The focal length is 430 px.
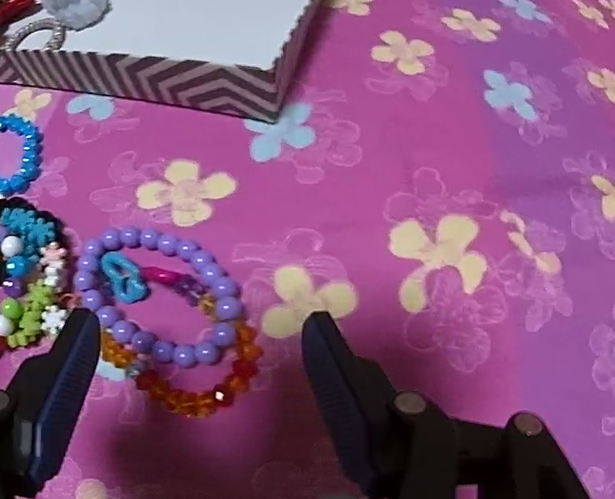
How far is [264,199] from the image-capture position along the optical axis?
0.631 feet

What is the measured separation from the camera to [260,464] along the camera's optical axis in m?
0.143

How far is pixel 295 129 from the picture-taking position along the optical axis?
211 mm

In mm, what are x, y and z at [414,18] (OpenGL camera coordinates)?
(82, 154, -259)

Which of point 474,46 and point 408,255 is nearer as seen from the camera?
point 408,255

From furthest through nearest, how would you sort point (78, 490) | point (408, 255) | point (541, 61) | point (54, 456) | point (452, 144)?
1. point (541, 61)
2. point (452, 144)
3. point (408, 255)
4. point (78, 490)
5. point (54, 456)

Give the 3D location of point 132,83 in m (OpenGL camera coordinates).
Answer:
(-0.091, 0.090, -0.203)

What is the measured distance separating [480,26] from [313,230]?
206mm

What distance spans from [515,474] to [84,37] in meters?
0.333

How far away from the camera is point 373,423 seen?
80mm

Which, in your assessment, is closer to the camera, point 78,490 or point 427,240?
point 78,490

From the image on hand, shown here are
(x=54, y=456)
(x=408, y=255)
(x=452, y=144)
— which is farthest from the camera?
(x=452, y=144)

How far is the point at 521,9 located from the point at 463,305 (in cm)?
25.7

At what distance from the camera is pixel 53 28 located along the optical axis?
0.255m

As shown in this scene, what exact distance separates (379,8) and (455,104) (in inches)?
3.94

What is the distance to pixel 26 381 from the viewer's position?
0.246 ft

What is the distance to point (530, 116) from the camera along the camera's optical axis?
0.723ft

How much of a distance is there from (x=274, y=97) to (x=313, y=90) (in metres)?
0.040

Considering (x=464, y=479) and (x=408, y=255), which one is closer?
(x=464, y=479)

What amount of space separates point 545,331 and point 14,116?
1.020ft

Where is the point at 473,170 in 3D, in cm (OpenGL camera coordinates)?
(8.6, 3.7, -20.2)

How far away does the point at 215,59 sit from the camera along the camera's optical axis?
0.767ft

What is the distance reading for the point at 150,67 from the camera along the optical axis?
0.189m
